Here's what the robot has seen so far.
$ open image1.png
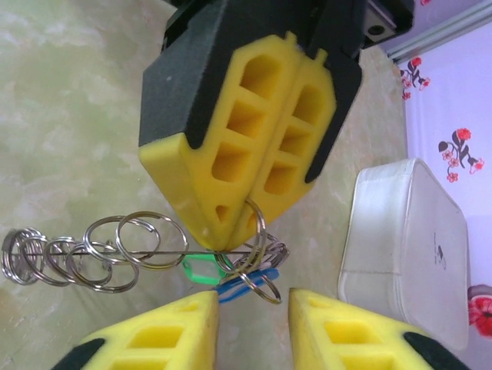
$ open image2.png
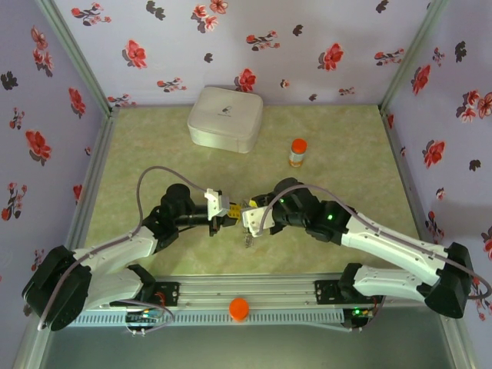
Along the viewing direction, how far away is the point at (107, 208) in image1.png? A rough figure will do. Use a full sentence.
The depth of the point at (107, 208) in image1.png is 0.25 metres.
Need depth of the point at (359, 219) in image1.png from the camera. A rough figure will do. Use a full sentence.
The distance from the camera to the point at (359, 219) in image1.png is 0.46 metres.
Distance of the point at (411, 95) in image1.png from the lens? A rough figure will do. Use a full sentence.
From the look of it, the point at (411, 95) in image1.png is 0.73 metres from the camera.
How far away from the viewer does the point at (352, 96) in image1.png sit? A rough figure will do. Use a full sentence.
The distance between the lens and the point at (352, 96) in image1.png is 0.10 metres.
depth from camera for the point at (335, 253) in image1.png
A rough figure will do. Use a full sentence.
The distance from the camera to the point at (335, 253) in image1.png comes out to 0.44 metres.
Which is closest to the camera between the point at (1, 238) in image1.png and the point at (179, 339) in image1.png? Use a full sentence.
Measured from the camera, the closer of the point at (1, 238) in image1.png and the point at (179, 339) in image1.png is the point at (179, 339) in image1.png.
